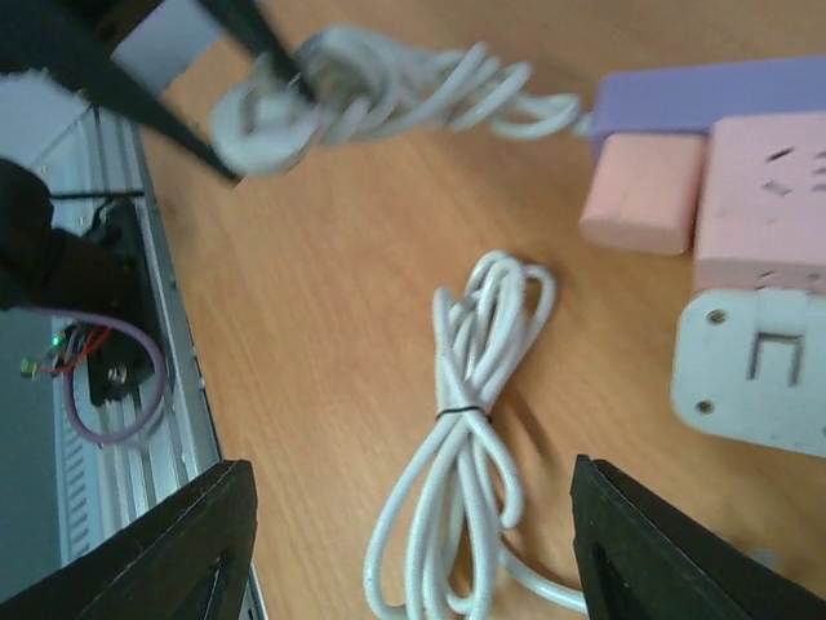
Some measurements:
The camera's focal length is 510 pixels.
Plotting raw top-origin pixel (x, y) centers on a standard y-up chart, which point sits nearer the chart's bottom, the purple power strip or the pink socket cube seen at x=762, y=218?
The purple power strip
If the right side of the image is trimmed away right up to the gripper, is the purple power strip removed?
Yes
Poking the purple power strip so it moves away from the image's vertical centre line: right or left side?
Left
